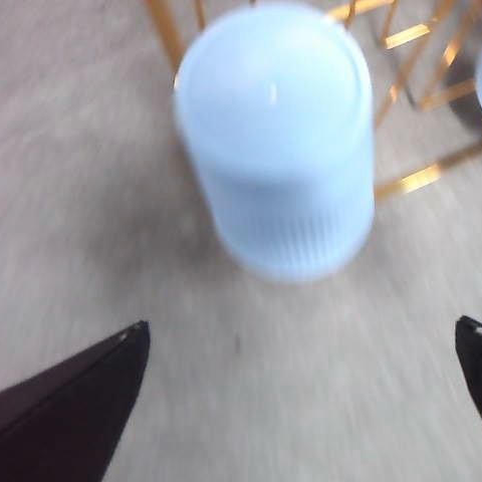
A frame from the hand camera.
What translation, sideways and vertical only, points the jaws at the rack at (418, 181)? Measure in mm. A rough figure will do. 72 mm to the right; 7 mm up
How far must the jaws travel forward to reach the level of the rack at (418, 181)? Measure in mm. A rough figure will do. Approximately 169 mm
